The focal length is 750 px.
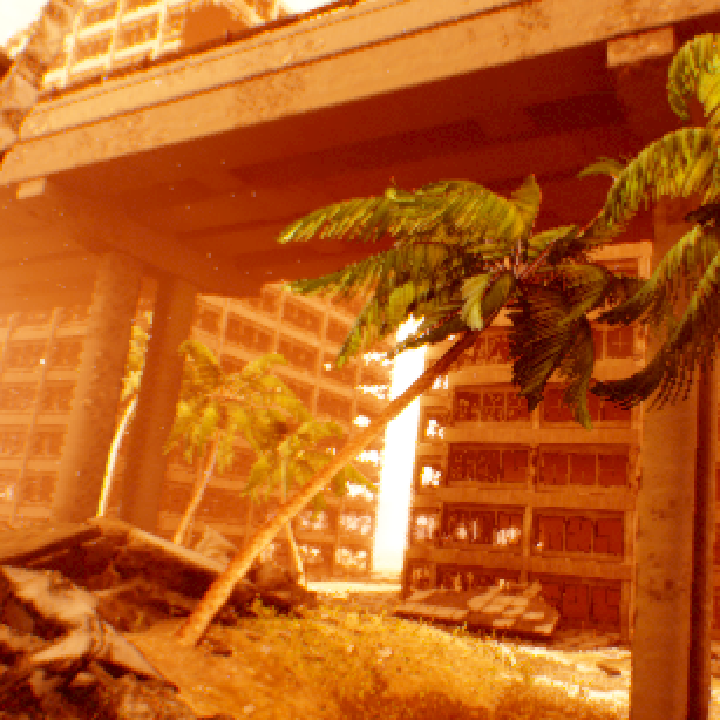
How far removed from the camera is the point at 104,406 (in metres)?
33.4

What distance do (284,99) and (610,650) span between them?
22113 mm

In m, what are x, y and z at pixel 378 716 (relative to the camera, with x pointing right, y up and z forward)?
(0.50, -8.16, 16.90)

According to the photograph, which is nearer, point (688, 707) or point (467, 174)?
point (688, 707)

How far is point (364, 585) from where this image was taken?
54400 millimetres

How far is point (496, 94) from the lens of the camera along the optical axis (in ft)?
69.4

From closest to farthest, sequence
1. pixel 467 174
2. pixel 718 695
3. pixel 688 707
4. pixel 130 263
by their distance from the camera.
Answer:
pixel 688 707
pixel 718 695
pixel 467 174
pixel 130 263

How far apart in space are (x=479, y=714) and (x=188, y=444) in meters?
22.0

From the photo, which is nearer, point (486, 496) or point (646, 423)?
point (646, 423)

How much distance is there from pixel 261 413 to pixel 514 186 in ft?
51.7

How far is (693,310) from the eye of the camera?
1129 centimetres

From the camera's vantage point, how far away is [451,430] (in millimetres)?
37890

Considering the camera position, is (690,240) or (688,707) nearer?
(690,240)

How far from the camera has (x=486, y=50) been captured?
2019cm

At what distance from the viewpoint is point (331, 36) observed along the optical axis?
2359 centimetres

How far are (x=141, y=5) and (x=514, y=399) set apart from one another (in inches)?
1646

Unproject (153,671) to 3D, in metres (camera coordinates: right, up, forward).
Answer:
(-3.34, -5.27, 13.21)

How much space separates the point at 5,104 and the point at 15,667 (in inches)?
489

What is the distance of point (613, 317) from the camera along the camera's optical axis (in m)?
13.0

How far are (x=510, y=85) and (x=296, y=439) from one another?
17136 mm

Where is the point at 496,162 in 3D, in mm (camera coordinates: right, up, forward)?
(4607, 6444, 24702)

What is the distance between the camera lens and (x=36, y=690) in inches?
370

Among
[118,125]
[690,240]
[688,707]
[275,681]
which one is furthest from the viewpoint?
[118,125]
